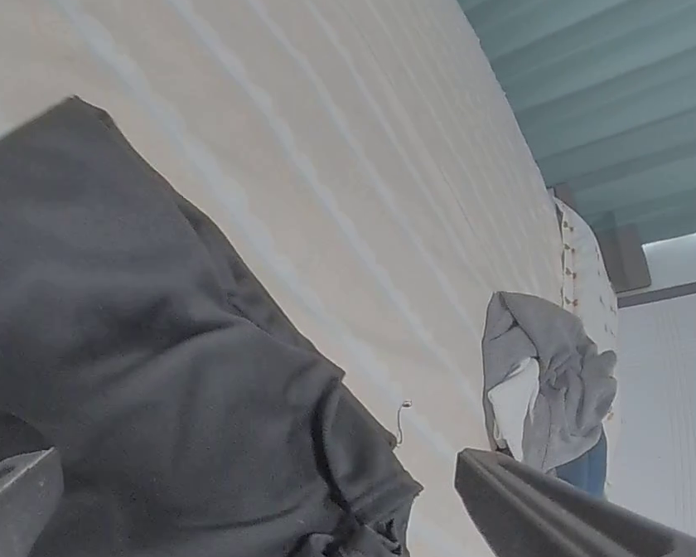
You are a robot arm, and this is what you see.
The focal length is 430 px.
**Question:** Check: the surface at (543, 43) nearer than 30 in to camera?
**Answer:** no

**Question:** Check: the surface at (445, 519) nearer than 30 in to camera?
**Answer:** yes

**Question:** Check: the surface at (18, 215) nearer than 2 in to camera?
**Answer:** no

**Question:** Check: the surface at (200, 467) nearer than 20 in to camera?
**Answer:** yes

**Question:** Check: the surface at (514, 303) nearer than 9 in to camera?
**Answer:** no

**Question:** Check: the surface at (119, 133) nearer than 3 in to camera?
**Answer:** no

